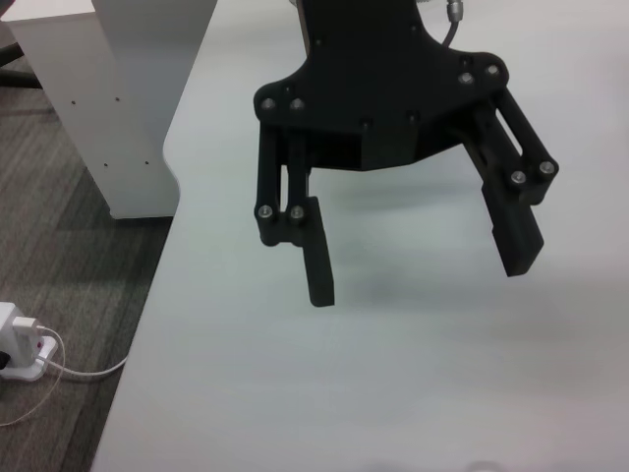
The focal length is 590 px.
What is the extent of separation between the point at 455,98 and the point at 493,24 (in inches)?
11.10

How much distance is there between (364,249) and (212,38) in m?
0.278

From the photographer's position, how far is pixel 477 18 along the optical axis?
0.466 metres

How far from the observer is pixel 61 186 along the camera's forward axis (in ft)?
5.970

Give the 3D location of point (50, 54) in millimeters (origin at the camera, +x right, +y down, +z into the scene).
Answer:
(-553, -374, 1230)

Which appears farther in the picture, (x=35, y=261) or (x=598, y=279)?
(x=35, y=261)

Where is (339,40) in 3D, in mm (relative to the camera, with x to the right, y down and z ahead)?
(7, -71, 216)

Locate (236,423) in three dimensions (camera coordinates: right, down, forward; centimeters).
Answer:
(-3.6, 8.0, 25.6)

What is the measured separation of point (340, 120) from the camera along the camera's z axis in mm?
211

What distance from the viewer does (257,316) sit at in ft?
0.964

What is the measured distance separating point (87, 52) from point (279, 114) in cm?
114.4

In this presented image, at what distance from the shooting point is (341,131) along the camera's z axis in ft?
0.692

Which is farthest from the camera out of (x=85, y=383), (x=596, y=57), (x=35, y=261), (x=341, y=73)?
(x=35, y=261)

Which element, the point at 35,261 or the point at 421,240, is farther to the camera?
the point at 35,261

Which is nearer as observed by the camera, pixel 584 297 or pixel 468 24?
pixel 584 297

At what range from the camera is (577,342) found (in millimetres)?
261

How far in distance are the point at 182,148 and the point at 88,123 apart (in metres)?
1.078

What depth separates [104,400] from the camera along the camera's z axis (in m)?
1.271

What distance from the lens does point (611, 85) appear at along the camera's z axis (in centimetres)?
38.5

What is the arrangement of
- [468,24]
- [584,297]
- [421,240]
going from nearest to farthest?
[584,297], [421,240], [468,24]

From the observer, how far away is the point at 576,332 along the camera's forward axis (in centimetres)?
26.4

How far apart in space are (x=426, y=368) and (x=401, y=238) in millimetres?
80

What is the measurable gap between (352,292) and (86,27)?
107.9 centimetres
